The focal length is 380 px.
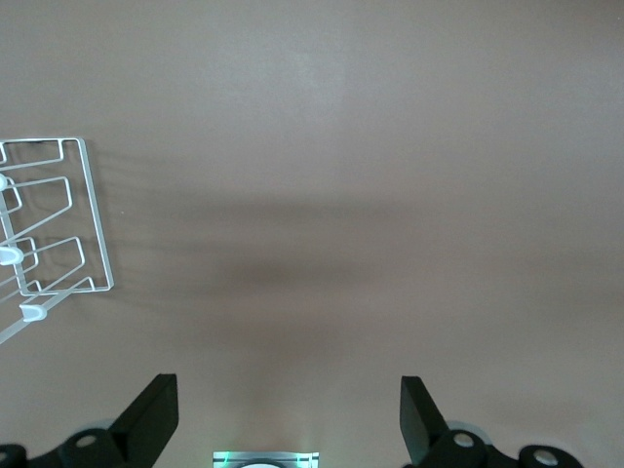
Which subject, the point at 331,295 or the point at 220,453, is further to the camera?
the point at 220,453

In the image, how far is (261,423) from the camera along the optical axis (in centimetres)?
67.6

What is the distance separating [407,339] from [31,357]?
0.625 m

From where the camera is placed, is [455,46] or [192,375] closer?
[455,46]

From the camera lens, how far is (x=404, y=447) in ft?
2.318

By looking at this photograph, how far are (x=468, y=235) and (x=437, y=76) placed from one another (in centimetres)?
24.3

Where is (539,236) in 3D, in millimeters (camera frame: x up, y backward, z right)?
(3, -601, 360)

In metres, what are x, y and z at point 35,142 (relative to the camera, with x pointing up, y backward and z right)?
(0.134, -0.525, -0.392)

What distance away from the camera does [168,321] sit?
61.1 cm

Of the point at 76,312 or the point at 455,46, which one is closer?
the point at 455,46

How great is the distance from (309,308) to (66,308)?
1.270ft

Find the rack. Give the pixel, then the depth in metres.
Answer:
[105,288], 0.588 metres

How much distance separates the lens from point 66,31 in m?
0.490

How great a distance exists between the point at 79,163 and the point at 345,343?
0.493 metres

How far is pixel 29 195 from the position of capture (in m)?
0.545

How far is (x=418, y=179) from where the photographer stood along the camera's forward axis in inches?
22.28

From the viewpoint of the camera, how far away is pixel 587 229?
1.971ft

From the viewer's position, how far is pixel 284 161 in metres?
0.549
